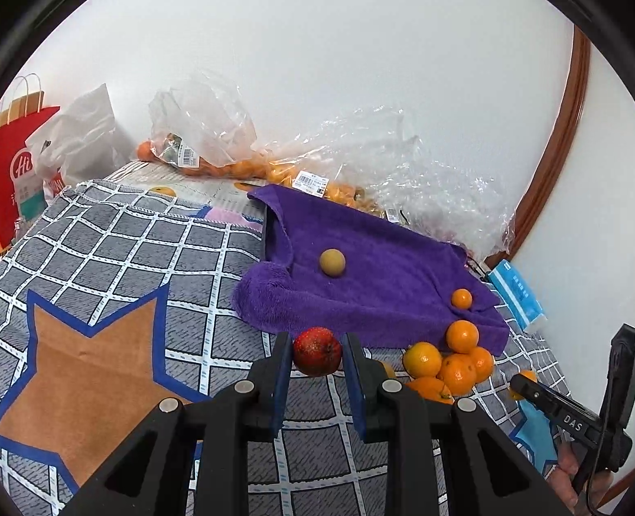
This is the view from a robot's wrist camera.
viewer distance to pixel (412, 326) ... 19 centimeters.
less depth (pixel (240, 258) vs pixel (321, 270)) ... Pixel (240, 258).
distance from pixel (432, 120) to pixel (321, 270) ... 45 centimeters.
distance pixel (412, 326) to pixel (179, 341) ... 18 centimeters.
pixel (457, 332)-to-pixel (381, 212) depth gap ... 24 centimeters.
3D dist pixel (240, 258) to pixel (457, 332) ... 21 centimeters.
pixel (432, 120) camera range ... 45 centimeters.
